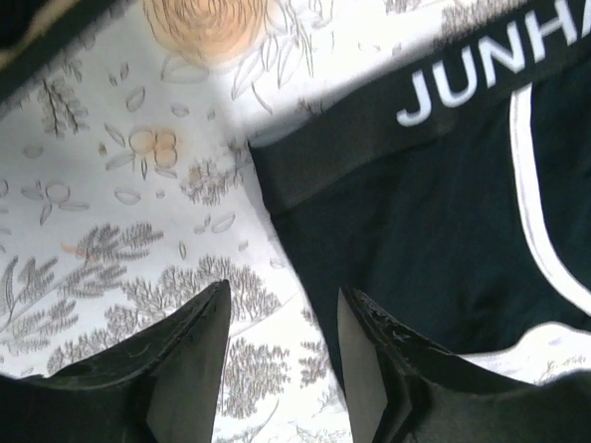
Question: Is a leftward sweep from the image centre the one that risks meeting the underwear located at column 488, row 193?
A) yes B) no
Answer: B

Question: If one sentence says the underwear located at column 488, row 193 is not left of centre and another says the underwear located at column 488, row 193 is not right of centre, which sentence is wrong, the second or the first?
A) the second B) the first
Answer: A

